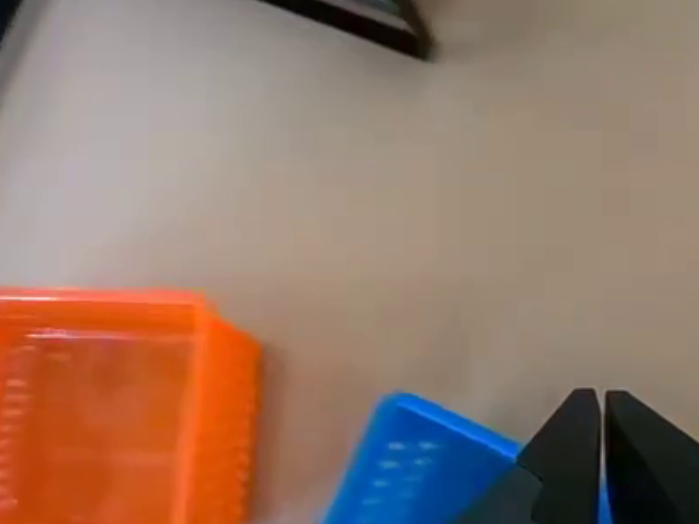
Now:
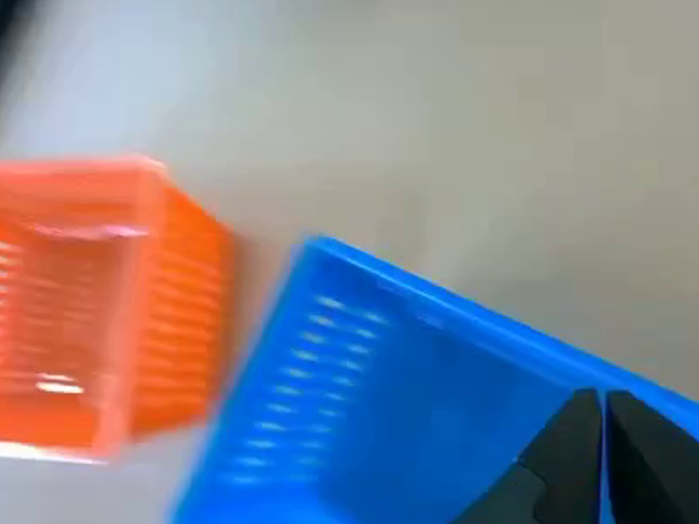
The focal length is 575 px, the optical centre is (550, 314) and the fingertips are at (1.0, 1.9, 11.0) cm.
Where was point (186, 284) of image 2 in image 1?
[231, 404]
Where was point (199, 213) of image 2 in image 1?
[242, 338]
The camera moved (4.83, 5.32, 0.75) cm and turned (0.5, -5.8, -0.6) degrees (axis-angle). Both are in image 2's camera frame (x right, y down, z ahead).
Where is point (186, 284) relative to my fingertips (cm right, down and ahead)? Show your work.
Match in image 1: (231, 404)
Lens distortion: small
Corrected for the turn = (231, 404) rotated by (-0.5, 5.8, 0.6) degrees = (302, 402)
Parallax in y = 402 - 284 = 118 px
Pixels from centre = 402 - 314 = 88 px
Depth = (focal length * move down - pixels from centre * move ahead) / parallax = (575 * 5.32 - 88 * 0.75) / 118 = (3059 - 66) / 118 = 2993 / 118 = 25.4 cm
Right of the camera ~ -16.3 cm
Down from the camera ~ -1.3 cm
From the fingertips = (right, down, depth) - fingertips = (-16.3, -1.3, 25.4) - (1.0, 1.9, 11.0) = (-17.3, -3.2, 14.4) cm
Would closing now pinch that exact spot? no
